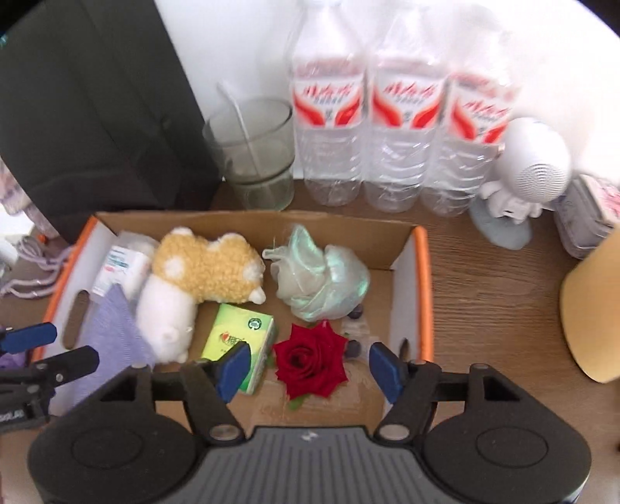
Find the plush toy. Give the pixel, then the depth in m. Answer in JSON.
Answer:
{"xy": [194, 279], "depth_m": 0.221}

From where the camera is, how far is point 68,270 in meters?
0.217

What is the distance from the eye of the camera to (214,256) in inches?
8.74

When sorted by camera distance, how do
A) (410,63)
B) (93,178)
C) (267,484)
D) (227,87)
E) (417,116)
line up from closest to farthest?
(267,484) < (410,63) < (417,116) < (93,178) < (227,87)

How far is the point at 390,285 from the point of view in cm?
25.1

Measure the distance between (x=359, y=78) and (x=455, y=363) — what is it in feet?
0.789

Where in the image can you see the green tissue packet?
(238, 341)

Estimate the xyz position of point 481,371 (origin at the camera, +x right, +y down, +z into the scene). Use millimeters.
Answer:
(56, 30, 79)

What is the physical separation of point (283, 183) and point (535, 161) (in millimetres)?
242

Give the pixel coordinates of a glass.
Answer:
(256,151)

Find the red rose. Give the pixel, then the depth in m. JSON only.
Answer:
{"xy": [312, 361], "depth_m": 0.199}

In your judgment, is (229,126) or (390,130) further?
(229,126)

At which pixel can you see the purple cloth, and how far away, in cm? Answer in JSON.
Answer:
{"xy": [116, 330], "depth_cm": 21.2}

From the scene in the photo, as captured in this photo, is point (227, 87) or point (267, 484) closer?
point (267, 484)

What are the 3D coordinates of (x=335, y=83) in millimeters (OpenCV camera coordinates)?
(18, -144, 177)

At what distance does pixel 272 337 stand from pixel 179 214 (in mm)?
134

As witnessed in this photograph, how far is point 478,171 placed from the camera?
0.222 meters

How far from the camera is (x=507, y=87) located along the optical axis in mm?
148

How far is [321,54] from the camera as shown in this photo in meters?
0.163

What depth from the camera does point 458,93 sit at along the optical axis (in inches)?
6.49

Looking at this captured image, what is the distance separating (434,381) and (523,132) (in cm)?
23.9

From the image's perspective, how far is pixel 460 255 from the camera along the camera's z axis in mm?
262

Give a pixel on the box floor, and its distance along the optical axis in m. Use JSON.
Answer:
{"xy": [381, 300], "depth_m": 0.245}
